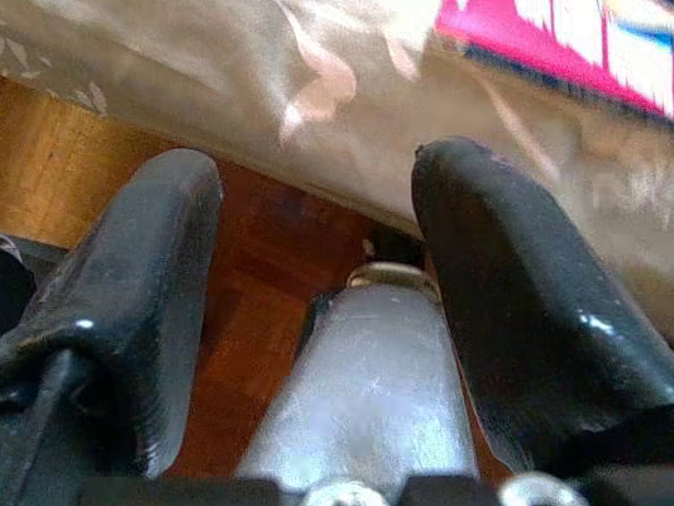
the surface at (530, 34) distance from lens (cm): 22
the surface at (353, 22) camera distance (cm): 23
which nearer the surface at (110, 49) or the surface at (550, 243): surface at (550, 243)
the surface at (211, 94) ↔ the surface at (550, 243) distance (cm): 23
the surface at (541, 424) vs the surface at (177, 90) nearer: surface at (541, 424)
